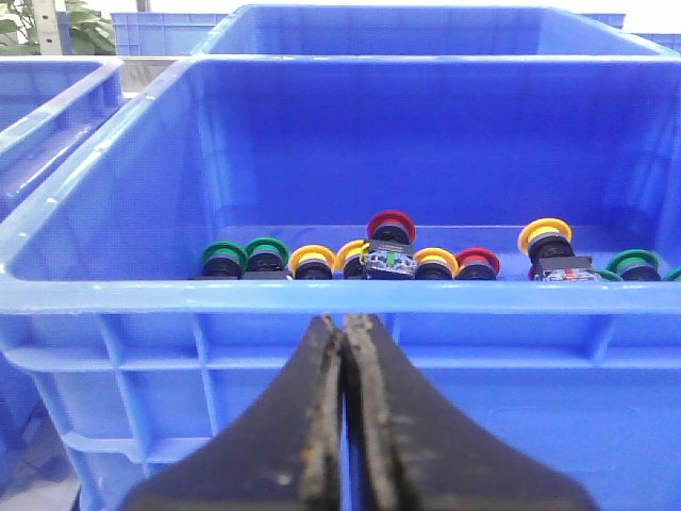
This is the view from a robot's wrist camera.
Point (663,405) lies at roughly 20 cm from the camera.
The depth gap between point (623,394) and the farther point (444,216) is 30 cm.
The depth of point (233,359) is 18 cm.
